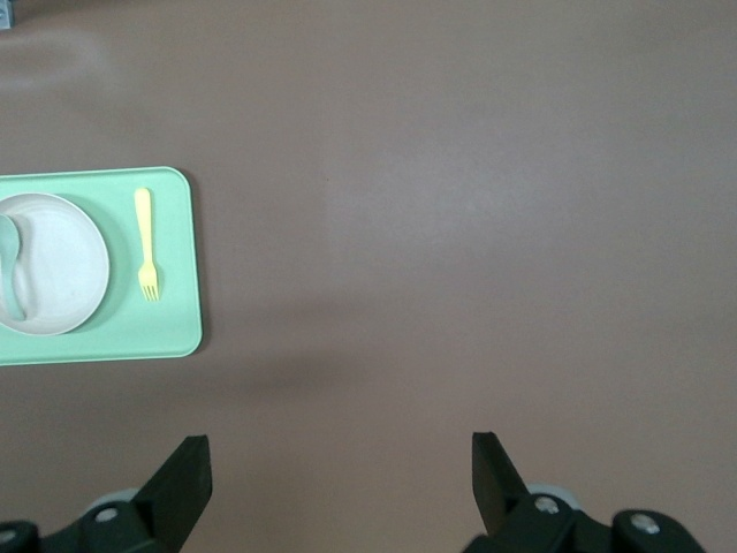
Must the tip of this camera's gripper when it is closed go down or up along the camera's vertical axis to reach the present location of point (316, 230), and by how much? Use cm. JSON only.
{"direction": "up", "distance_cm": 12.6}

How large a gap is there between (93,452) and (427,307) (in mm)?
539

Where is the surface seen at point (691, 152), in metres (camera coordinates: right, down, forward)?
(0.437, -0.171, 0.602)

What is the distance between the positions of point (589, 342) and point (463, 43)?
1.470ft

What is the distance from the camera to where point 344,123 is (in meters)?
0.608

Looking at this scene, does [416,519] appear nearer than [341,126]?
No

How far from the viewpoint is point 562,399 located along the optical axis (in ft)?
2.082

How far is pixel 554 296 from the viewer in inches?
24.50

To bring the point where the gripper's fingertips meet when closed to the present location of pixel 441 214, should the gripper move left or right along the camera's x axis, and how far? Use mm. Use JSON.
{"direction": "right", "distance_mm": 108}

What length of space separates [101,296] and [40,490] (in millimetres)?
315

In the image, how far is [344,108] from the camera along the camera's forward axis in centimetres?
60.7

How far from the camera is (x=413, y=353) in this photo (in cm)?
63.3

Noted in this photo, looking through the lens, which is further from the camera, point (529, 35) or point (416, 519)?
point (416, 519)

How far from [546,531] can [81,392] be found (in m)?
0.732

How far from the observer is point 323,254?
62.4 centimetres

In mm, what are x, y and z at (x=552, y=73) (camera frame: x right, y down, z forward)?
(244, -277, 597)

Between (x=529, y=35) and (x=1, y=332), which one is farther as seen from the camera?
(x=1, y=332)

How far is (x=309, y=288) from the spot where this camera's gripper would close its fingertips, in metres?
0.473

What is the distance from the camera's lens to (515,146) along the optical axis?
60.6 centimetres

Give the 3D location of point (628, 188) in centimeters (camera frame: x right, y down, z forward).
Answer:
(35.3, -12.4, 60.8)

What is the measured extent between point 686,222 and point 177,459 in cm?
70.0

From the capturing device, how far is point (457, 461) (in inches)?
25.42

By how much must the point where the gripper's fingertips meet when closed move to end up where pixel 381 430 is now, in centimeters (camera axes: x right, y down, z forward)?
(2.6, 16.0, 48.0)

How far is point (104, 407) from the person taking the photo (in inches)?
25.59

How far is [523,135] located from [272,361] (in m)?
0.470
